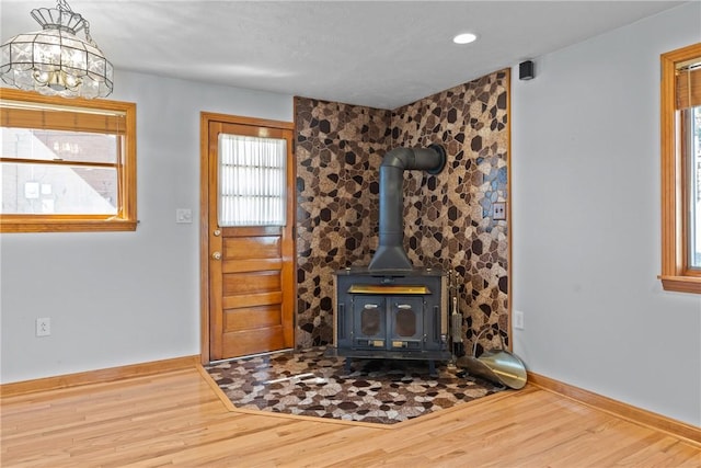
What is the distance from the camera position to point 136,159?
10.8 ft

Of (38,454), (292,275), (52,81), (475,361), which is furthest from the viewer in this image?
(292,275)

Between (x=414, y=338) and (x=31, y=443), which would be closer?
(x=31, y=443)

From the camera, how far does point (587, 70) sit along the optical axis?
2.75 meters

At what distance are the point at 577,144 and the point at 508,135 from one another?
0.54 meters

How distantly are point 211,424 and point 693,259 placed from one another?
107 inches

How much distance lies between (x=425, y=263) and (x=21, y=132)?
320 cm

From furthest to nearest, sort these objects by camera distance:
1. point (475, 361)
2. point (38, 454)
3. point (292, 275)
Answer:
point (292, 275), point (475, 361), point (38, 454)

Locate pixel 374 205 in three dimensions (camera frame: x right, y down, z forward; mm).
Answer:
(232, -281, 4422)

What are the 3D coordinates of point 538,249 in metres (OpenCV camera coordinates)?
(1.28, 0.10, 3.06)

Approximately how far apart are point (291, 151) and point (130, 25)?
65.9 inches

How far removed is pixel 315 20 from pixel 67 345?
2.69 meters

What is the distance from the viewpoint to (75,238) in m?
3.10

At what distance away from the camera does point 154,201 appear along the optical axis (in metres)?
3.38

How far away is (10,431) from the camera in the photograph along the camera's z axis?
7.89 feet

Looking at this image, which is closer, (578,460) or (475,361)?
(578,460)

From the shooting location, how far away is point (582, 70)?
278cm

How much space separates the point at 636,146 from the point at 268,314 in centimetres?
292

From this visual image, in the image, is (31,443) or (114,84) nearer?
(31,443)

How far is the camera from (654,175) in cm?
241

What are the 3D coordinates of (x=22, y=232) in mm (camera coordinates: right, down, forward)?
(-2143, -7, 2932)

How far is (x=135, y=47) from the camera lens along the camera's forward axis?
9.22 ft

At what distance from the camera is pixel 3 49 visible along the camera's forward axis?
177 cm
